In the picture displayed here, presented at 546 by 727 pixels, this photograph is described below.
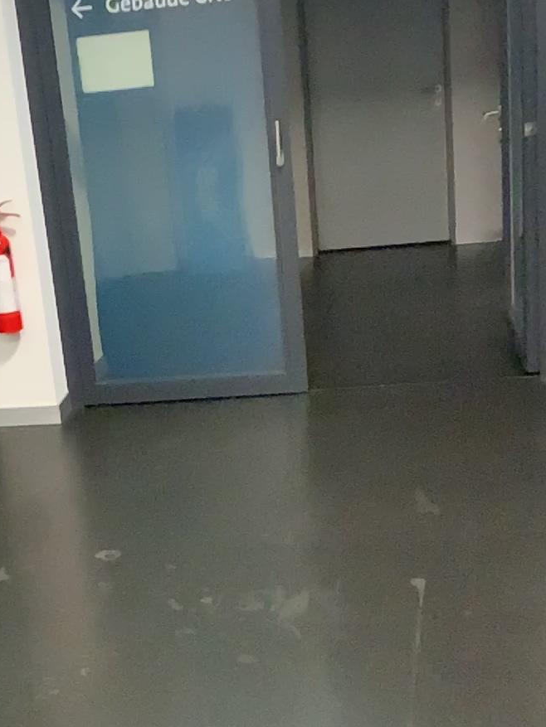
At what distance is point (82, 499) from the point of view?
4526 millimetres

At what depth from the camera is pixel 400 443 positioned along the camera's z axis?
4833mm

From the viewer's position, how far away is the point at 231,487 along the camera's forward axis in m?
4.54

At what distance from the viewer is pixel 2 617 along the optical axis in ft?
12.0

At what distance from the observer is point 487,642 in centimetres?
329

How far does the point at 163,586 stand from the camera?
3.79 m

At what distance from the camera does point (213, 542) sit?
160 inches
